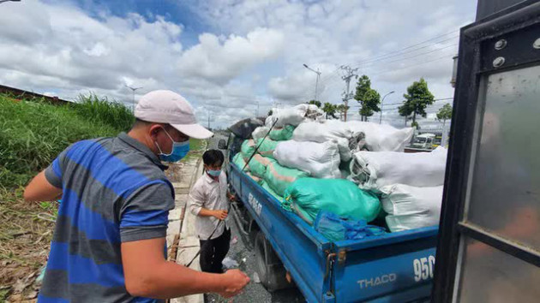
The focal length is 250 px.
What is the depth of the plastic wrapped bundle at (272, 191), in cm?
285.4
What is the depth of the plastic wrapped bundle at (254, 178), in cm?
332.8
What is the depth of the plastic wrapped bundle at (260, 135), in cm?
430.1
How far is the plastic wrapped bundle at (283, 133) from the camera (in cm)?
361.4
